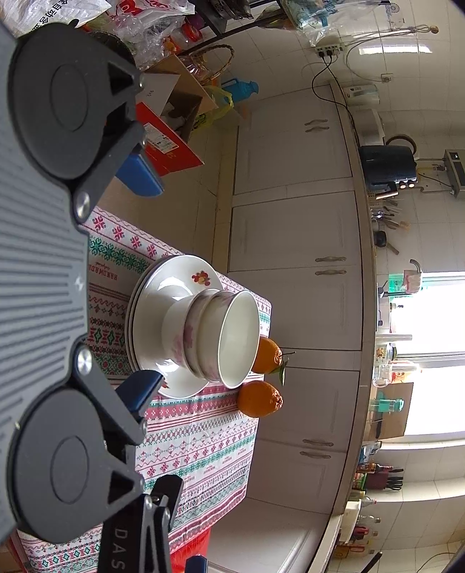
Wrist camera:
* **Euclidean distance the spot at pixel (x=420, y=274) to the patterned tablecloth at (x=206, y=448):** 134.8 cm
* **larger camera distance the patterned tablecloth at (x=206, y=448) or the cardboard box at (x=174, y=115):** the cardboard box
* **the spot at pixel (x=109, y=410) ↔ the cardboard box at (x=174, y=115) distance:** 110.6 cm
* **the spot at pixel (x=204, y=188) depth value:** 144.1 cm
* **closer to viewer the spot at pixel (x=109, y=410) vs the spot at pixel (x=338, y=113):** the spot at pixel (x=109, y=410)
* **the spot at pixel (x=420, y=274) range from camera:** 114.8 cm
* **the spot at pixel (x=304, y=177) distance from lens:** 127.9 cm
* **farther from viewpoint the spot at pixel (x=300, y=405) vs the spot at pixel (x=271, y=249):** the spot at pixel (x=271, y=249)
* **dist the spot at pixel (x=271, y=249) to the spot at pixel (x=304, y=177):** 42.9 cm
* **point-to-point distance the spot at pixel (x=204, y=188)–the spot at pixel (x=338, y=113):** 92.7 cm
